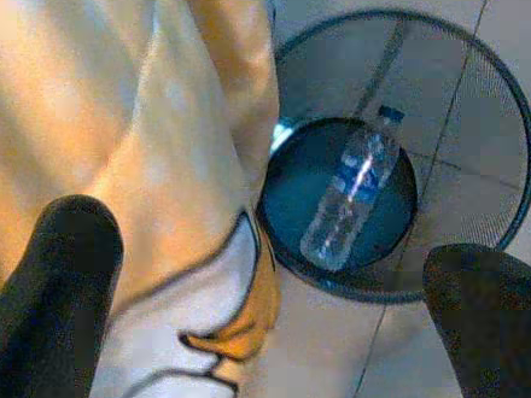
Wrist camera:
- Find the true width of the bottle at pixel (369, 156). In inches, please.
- I'd put it at 2.1 inches.
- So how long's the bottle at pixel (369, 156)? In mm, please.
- close to 201 millimeters
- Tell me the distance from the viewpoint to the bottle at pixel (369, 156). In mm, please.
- Its depth is about 564 millimeters.
